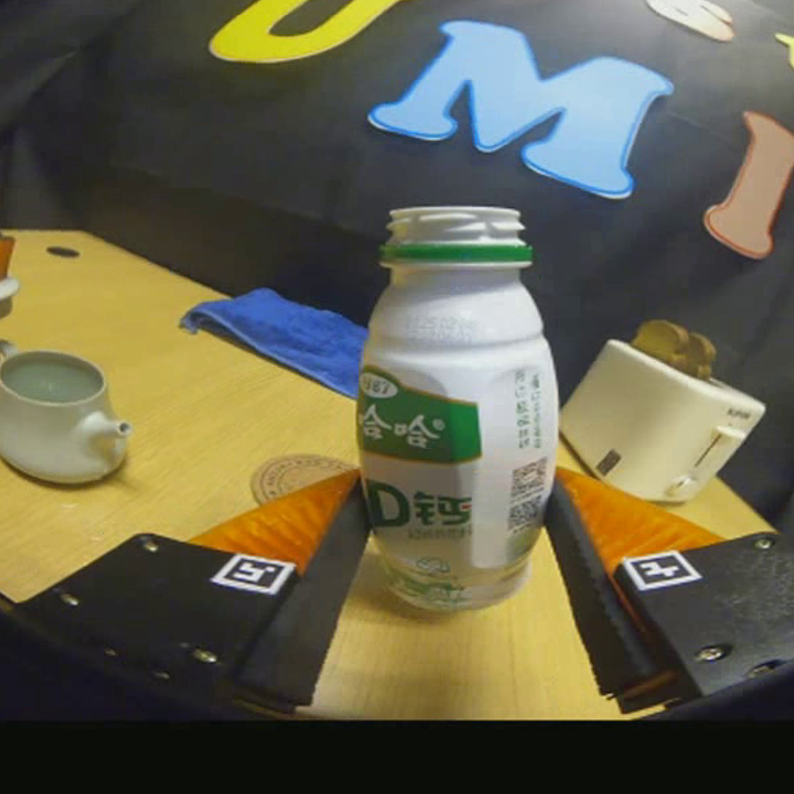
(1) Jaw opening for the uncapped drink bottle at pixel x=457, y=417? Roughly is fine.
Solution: 5 centimeters
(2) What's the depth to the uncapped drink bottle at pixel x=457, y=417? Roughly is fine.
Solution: 10 centimeters
